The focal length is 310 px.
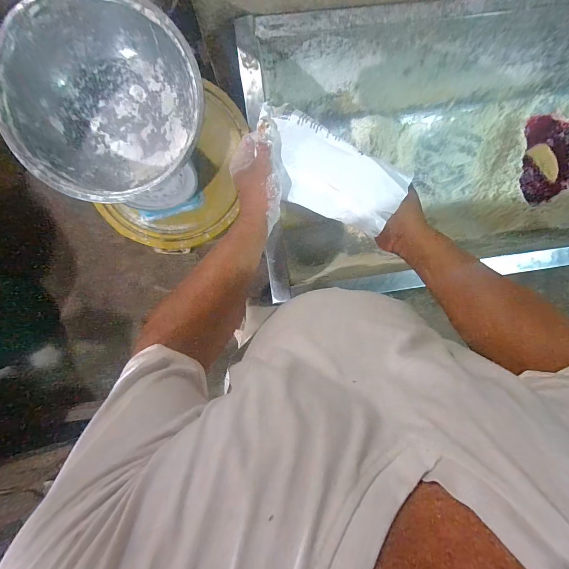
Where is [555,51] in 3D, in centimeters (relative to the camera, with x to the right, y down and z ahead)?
(61.2, -52.6, 67.7)

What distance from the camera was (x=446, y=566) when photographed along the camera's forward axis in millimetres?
138

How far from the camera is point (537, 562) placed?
0.132m

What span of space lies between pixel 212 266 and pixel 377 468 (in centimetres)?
27.9

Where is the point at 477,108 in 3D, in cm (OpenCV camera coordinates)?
(51.4, -46.8, 80.3)

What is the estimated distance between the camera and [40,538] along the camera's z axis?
0.533 ft

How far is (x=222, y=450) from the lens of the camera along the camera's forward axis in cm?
18.3

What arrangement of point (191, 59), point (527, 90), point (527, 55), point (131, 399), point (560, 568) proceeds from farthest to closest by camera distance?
point (527, 90) > point (527, 55) > point (191, 59) > point (131, 399) > point (560, 568)

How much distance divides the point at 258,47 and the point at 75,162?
0.394m

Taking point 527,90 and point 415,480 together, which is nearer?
point 415,480

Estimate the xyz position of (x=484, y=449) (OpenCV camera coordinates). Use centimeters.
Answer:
(11.5, 9.5, 17.5)

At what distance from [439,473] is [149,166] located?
0.610 metres

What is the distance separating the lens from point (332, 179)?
1.301 ft

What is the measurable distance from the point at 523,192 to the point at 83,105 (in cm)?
107.1

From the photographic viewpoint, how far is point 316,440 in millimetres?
185

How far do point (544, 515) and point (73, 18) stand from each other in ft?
2.471

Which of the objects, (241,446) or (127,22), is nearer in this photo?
(241,446)

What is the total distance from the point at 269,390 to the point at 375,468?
0.084 metres

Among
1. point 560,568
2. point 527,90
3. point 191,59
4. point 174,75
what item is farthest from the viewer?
point 527,90

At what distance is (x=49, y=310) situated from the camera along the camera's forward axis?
1156 millimetres

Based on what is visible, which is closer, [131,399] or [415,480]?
[415,480]

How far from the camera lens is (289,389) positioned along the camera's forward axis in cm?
22.2

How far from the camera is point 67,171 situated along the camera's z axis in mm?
511
